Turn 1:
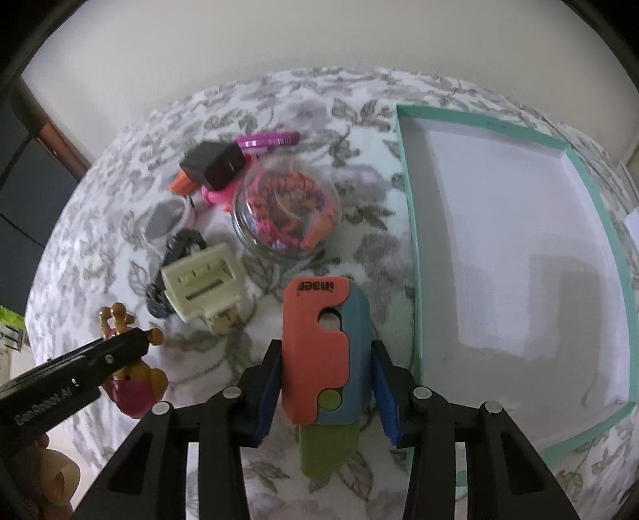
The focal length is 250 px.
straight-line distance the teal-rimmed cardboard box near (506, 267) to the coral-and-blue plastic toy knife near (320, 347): 0.143 metres
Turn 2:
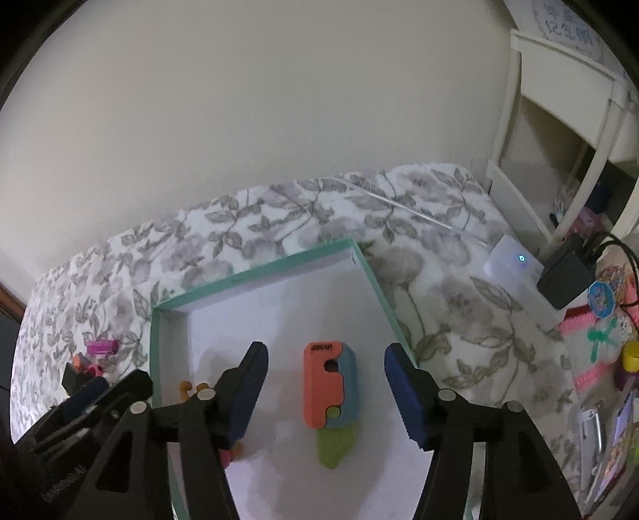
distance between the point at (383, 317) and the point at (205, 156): 0.342 metres
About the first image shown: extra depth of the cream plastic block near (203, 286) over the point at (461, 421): 0.081 metres
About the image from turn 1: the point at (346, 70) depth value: 0.287 metres
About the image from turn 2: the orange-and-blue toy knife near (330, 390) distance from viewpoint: 0.170 metres
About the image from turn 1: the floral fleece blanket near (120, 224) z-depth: 0.238 metres
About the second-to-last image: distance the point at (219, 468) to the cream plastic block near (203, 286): 0.120 metres
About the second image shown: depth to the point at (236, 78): 0.227 metres
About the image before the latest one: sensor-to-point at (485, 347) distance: 0.126 metres
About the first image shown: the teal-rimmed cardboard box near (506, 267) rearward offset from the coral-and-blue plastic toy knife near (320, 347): 0.037 metres
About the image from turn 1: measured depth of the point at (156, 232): 0.193 metres
